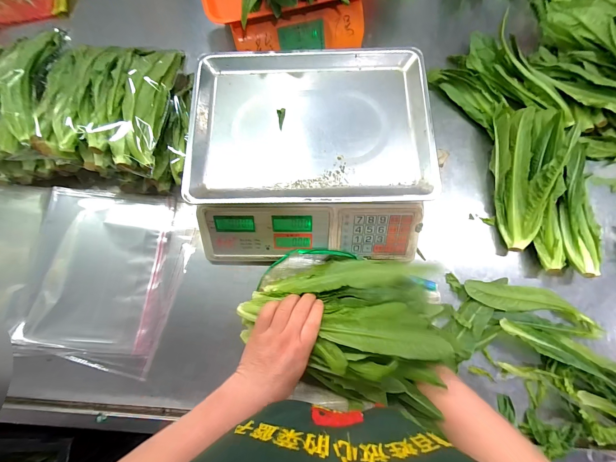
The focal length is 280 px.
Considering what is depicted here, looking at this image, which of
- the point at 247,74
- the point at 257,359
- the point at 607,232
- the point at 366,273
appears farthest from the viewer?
the point at 607,232

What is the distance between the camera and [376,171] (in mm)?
389

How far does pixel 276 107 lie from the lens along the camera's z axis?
0.413m

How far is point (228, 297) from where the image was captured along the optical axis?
451mm

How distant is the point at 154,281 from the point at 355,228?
0.331 metres

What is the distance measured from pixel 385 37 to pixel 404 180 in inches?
15.08

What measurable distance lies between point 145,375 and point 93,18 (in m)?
0.784

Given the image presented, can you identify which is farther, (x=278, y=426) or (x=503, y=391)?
(x=503, y=391)

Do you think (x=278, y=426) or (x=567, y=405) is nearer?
(x=278, y=426)

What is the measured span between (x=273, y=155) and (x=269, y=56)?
0.157 metres

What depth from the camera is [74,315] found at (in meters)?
0.424

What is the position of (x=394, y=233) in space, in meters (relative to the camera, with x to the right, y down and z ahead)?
(0.129, 0.003, 0.415)

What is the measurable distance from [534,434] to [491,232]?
295 millimetres

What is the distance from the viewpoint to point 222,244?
43.4cm

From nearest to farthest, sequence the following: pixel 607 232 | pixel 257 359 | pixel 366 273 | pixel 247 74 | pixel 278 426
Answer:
pixel 278 426, pixel 257 359, pixel 366 273, pixel 247 74, pixel 607 232

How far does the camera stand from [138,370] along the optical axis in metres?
0.413

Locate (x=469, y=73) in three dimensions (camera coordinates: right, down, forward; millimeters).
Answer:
(301, -294, 518)

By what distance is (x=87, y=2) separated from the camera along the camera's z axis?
63.3 centimetres

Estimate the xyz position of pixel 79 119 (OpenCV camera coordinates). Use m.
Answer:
(-0.322, -0.156, 0.392)

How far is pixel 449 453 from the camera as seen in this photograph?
22.5cm

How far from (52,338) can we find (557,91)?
931 millimetres

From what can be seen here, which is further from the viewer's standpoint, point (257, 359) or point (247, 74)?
point (247, 74)

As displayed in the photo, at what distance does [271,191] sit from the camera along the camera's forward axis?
381mm
